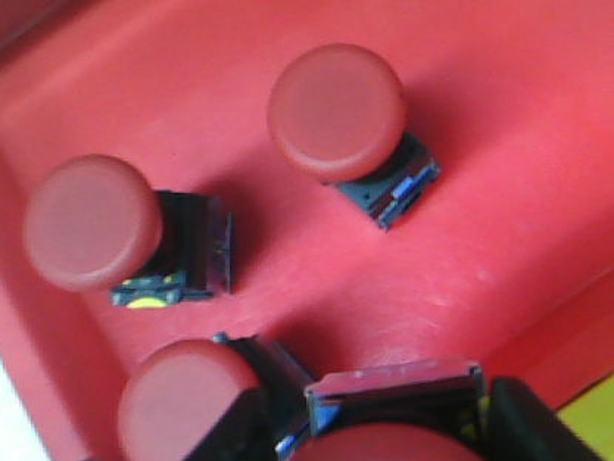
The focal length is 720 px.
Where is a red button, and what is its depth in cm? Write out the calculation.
Location: (337, 111)
Opposite edges: (290, 160), (387, 64)
Apparent span = sqrt((387 - 290)**2 + (160 - 64)**2) = 136 px
Physical span ~ 3.7 cm
Depth = focal length * physical span / apparent span = 720 * 3.7 / 136 = 19.6 cm
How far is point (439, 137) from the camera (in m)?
0.27
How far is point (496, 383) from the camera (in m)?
0.11
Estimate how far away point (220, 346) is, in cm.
18.9
